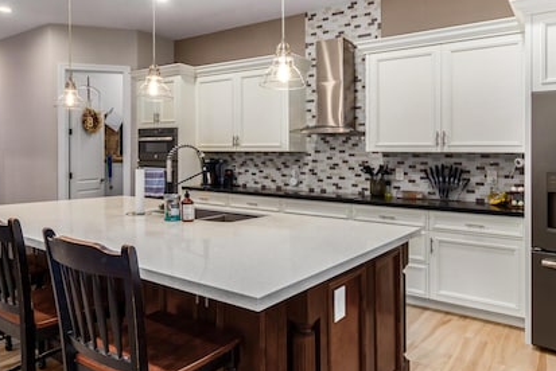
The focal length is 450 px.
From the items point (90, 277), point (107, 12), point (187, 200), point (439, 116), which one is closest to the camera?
point (90, 277)

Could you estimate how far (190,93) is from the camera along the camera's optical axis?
5311 millimetres

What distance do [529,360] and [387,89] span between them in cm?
230

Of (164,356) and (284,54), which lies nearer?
(164,356)

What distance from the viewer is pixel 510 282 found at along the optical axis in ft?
11.1

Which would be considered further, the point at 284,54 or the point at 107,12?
the point at 107,12

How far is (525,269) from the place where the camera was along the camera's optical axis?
10.3 ft

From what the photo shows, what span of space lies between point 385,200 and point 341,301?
2.35 metres

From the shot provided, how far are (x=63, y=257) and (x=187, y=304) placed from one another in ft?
2.26

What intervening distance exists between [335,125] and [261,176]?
4.26ft

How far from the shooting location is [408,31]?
420cm

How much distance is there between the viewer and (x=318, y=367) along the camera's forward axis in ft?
5.75

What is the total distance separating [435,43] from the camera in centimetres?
375

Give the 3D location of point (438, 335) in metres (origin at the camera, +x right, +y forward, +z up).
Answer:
(1.12, 3.31, -1.05)

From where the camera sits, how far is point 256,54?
5.24 meters

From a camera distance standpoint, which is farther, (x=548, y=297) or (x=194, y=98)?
(x=194, y=98)

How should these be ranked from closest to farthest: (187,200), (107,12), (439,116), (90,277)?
1. (90,277)
2. (187,200)
3. (439,116)
4. (107,12)

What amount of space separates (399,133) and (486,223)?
1.04 metres

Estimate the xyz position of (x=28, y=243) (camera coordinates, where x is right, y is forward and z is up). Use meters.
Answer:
(-1.15, 2.04, -0.27)

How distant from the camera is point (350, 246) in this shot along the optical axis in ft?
6.24

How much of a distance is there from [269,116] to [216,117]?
0.76 m

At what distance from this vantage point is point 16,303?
184 centimetres

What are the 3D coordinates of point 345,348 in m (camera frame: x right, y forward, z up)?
(0.27, 1.91, -0.67)
